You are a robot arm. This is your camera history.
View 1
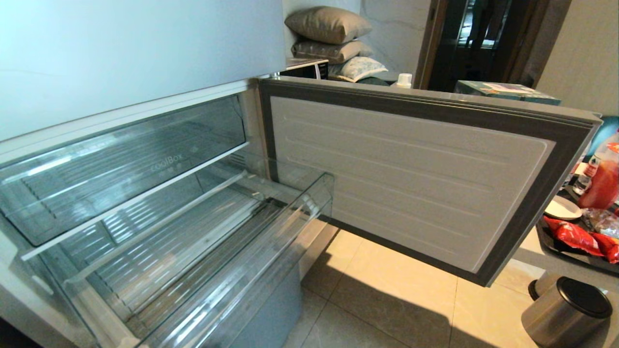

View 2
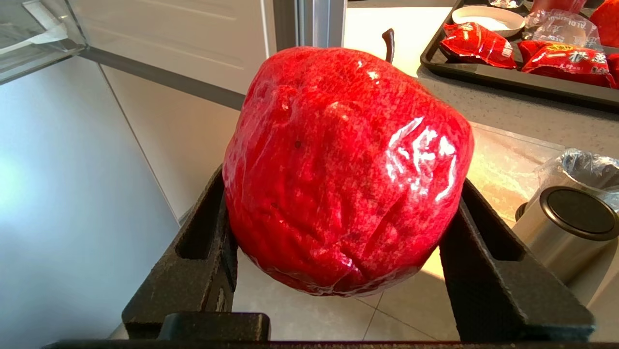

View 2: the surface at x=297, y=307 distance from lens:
39.7 inches
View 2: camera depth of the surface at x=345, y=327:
38.1 inches
